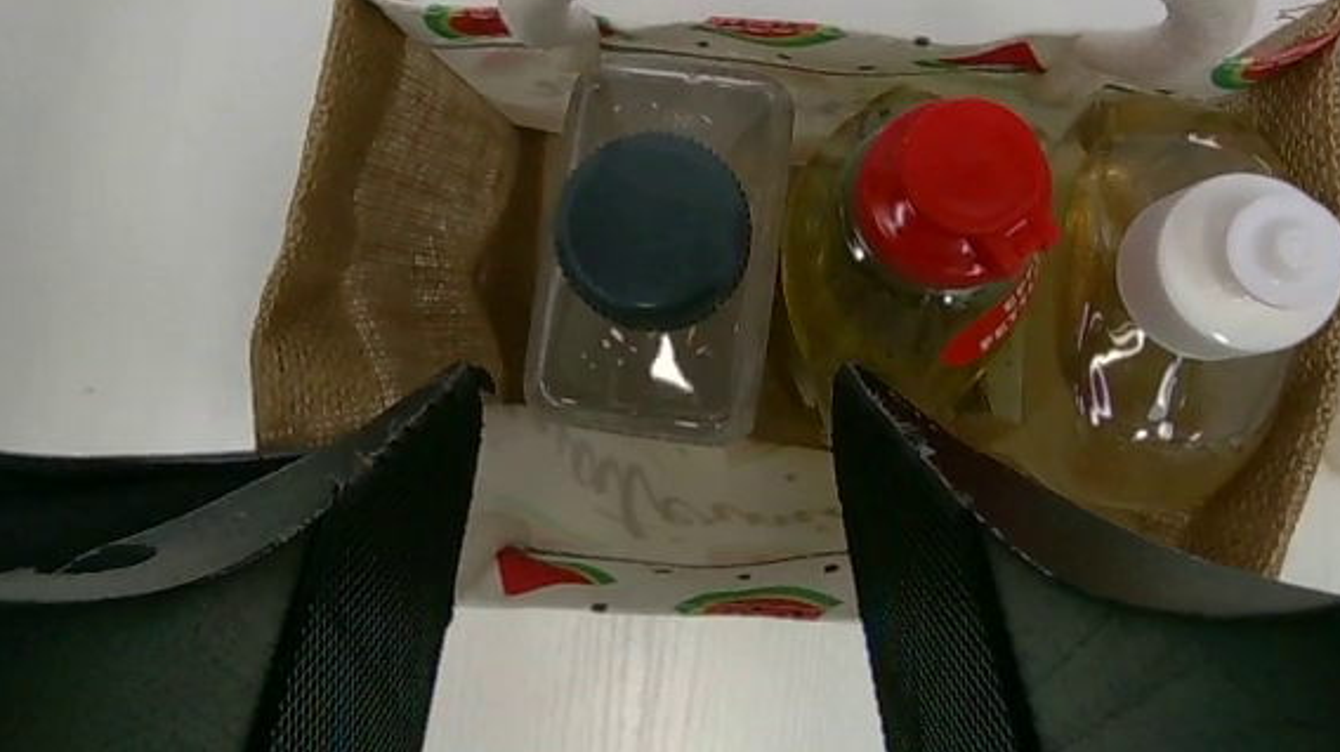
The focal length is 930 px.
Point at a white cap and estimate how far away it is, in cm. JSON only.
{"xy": [1232, 267], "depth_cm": 14.7}
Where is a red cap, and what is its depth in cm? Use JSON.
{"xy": [954, 175], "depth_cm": 13.5}
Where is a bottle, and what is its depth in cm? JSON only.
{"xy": [661, 243], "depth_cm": 16.3}
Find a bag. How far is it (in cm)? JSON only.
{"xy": [399, 281], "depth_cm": 25.2}
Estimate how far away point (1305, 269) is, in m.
0.15
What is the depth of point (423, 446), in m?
0.11
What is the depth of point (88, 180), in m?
0.36
